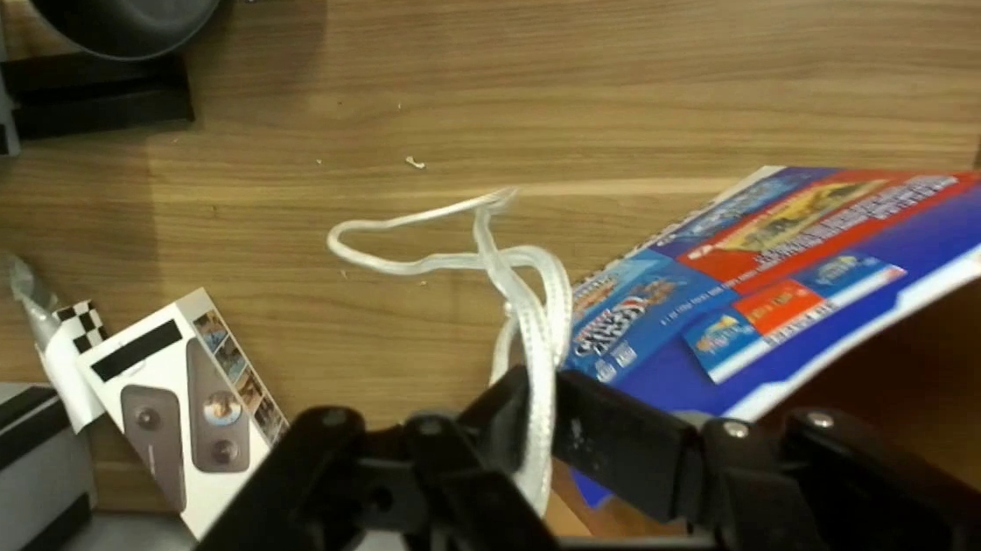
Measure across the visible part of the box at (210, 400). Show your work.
Actual span ≈ 12.3 cm
Edges: (134, 450), (256, 371)
Apparent span = √((256 - 134)² + (450 - 371)²) = 145 px
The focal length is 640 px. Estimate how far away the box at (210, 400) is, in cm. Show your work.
Depth = focal length × actual span / apparent span = 640 × 12.3 / 145 = 54.3 cm
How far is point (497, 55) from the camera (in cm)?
51.6
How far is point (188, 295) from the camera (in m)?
0.55
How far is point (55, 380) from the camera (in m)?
0.56
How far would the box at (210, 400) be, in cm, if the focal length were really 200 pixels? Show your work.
Depth = focal length × actual span / apparent span = 200 × 12.3 / 145 = 17.0 cm
